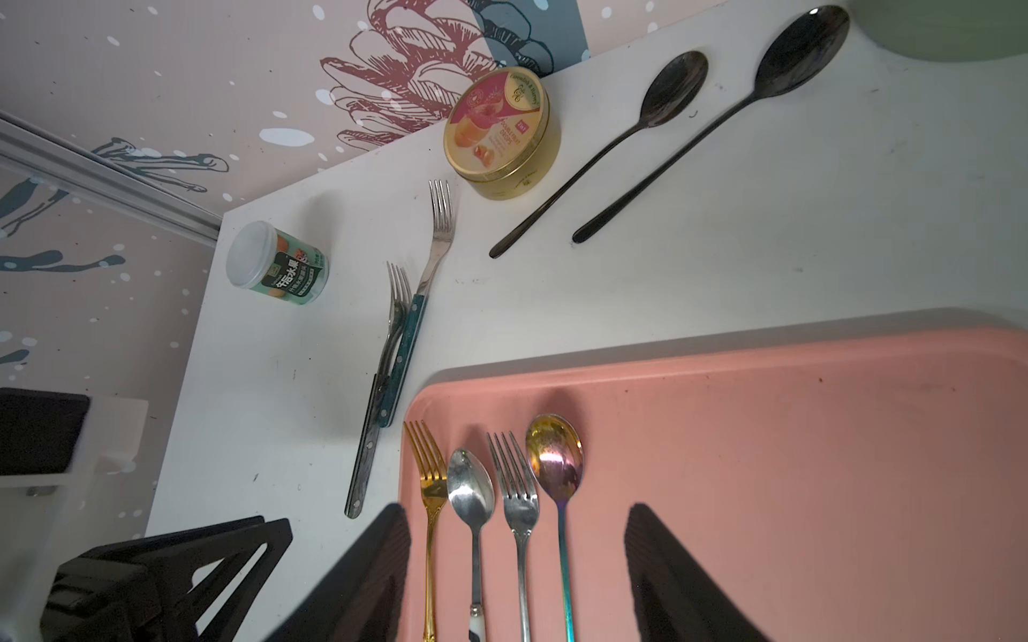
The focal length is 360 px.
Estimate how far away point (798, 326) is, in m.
0.214
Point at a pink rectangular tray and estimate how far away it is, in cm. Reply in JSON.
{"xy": [830, 466], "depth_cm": 19.1}
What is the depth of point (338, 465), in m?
0.337
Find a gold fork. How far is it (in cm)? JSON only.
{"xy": [423, 442], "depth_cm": 28.2}
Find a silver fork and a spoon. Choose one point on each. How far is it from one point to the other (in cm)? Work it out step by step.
Silver fork: pixel (444, 223), depth: about 35.2 cm
Spoon: pixel (804, 47), depth: about 23.9 cm
Offset in the image plane: about 27.3 cm
Depth offset = 35.2 - 23.9 = 11.3 cm
Straight-line distance = sqrt(offset in the image plane^2 + depth offset^2) = sqrt(27.3^2 + 11.3^2) = 29.5 cm
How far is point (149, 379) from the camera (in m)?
0.511
